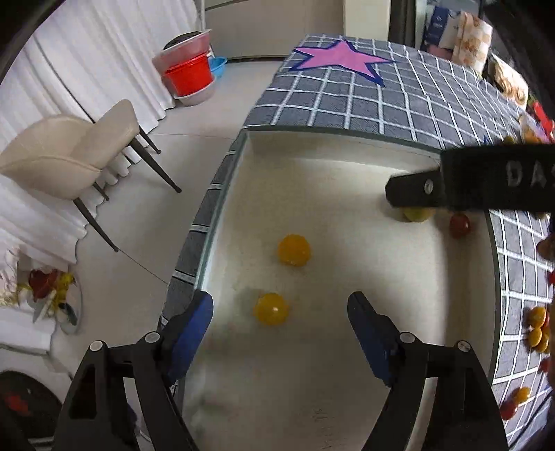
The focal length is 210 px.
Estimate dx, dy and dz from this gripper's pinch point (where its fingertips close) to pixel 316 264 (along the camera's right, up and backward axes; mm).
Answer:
(26, 15, -16)

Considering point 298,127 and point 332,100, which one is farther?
point 332,100

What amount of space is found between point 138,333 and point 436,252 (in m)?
0.985

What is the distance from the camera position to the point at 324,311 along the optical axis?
13.3 cm

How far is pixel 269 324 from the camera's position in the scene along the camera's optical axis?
12.4 centimetres

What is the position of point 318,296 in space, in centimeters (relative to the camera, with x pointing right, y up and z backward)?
(2.6, -4.0, -13.8)

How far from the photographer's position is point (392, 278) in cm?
13.5

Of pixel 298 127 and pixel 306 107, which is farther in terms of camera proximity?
pixel 306 107

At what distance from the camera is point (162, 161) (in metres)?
1.026

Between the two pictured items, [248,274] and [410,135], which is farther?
[410,135]

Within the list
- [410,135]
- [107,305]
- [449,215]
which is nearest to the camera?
[449,215]

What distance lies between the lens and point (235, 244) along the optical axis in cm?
15.9

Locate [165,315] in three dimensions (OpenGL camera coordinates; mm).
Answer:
(-95, -65, -152)

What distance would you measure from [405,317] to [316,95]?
26.3 cm

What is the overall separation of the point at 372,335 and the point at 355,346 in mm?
56

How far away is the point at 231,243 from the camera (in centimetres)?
15.8

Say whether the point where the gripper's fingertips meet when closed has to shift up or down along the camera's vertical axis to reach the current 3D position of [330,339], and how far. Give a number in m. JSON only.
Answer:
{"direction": "down", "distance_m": 0.032}

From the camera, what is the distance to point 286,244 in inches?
5.38

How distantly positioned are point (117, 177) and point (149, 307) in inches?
35.85

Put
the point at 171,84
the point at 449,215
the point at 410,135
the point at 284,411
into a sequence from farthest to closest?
the point at 171,84 > the point at 410,135 > the point at 449,215 > the point at 284,411

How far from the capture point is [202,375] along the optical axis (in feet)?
0.394

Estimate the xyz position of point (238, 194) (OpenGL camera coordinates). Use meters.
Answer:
(-0.032, 0.033, -0.164)

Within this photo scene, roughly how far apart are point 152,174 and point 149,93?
2.130 ft

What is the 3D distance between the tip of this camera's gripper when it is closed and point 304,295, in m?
0.019

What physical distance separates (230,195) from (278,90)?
7.74 inches

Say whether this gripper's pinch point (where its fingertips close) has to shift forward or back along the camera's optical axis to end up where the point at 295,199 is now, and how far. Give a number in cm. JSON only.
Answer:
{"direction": "forward", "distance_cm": 3.9}

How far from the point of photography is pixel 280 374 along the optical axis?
12.0 centimetres
